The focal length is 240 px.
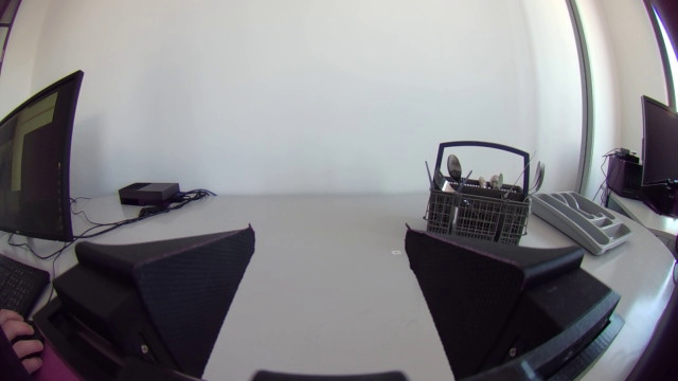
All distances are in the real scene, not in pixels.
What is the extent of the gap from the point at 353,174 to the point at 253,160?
34.1 centimetres

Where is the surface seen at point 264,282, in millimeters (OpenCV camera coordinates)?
(-105, 178, 353)

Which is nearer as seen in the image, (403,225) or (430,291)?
(430,291)

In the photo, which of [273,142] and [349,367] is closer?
[349,367]

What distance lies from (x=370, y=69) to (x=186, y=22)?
2.345ft

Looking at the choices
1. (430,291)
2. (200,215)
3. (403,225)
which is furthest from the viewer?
(200,215)

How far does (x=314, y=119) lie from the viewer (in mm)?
764

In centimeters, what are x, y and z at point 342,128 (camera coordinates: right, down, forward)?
(4.5, -14.4, 77.3)

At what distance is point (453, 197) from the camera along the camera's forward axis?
0.418 m

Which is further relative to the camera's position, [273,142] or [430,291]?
[273,142]

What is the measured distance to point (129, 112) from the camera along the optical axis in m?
0.725

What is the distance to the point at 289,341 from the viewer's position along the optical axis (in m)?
0.235

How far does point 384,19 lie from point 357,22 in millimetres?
95

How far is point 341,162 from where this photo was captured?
79.7 centimetres

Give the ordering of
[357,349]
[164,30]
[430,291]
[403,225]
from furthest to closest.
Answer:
[164,30] → [403,225] → [357,349] → [430,291]

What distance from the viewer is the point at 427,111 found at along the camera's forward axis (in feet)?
2.511

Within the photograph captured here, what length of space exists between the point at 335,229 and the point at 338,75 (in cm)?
48.2

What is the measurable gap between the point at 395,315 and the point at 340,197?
52.5 cm

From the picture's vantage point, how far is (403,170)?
2.655 ft

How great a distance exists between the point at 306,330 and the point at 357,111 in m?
0.656

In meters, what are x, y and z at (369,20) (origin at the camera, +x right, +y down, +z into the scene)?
(0.136, -0.516, 0.690)

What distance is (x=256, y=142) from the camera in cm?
77.6

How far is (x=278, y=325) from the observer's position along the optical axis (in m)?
0.260
